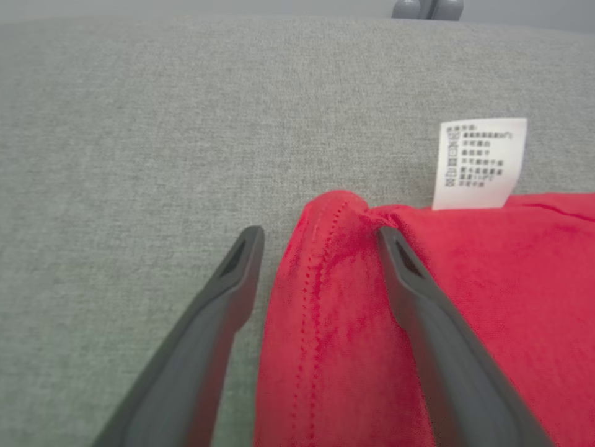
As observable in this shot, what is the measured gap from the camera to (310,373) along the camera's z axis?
0.305 ft

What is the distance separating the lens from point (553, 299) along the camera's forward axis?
0.325ft

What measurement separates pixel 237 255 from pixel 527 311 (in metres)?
0.101

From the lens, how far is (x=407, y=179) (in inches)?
5.06

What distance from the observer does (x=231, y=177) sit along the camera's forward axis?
0.134m

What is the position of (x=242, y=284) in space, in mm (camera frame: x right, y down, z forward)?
(-14, 16, 83)

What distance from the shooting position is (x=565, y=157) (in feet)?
0.425

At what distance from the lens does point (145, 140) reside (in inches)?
5.81

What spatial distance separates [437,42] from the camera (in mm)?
182

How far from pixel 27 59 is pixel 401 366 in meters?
0.265

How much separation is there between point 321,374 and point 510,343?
0.064 m

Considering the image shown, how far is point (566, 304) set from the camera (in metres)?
0.098

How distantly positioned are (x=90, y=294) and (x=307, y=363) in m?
0.080

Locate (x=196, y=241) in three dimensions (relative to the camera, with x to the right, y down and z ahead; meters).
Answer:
(-0.038, 0.007, 0.121)

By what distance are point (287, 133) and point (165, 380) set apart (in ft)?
0.373

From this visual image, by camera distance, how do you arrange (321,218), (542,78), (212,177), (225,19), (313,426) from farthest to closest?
(225,19), (542,78), (212,177), (321,218), (313,426)

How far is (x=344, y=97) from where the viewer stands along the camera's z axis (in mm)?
156

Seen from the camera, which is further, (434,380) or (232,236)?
(232,236)

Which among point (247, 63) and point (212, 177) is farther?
point (247, 63)

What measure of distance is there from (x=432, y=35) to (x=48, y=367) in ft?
0.838

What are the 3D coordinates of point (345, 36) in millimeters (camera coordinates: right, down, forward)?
(31, -121, 188)

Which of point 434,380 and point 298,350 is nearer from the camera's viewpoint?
point 434,380

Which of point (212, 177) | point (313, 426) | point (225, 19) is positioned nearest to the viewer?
point (313, 426)
